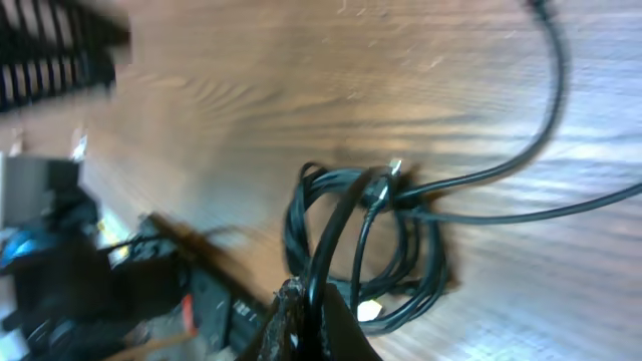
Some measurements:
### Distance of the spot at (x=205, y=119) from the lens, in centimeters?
Approx. 40.1 cm.

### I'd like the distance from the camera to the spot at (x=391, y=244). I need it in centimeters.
Approx. 23.3 cm.

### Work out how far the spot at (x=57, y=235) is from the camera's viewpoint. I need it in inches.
Approx. 113.6 in.

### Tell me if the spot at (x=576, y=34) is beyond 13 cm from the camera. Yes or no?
Yes.

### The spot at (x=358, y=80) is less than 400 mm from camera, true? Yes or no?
Yes.

